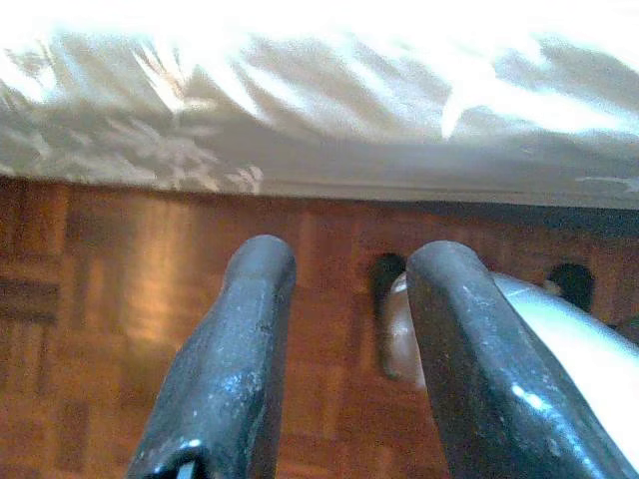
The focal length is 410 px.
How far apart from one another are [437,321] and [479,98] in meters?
0.189

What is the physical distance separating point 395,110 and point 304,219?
1.423ft

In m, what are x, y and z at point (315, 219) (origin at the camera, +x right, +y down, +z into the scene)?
(-0.015, -0.036, 0.661)

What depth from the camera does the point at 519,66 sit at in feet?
0.720

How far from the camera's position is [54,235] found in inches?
27.59

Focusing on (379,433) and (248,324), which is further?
(379,433)

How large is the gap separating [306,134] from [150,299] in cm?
56.1

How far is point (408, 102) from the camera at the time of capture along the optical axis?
0.234 meters

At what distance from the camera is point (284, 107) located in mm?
239

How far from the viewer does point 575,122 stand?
22.8cm

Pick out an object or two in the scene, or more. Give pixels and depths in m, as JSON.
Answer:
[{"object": "parquet floor", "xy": [120, 289], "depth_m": 0.700}]

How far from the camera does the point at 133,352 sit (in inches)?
28.00

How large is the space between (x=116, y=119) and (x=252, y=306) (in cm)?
24.9

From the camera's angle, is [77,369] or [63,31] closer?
[63,31]

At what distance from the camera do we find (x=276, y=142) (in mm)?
264

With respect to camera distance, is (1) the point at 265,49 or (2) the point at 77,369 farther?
(2) the point at 77,369

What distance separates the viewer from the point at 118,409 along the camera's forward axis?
2.393ft

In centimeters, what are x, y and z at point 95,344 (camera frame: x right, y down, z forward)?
(-41.9, 19.1, 71.8)
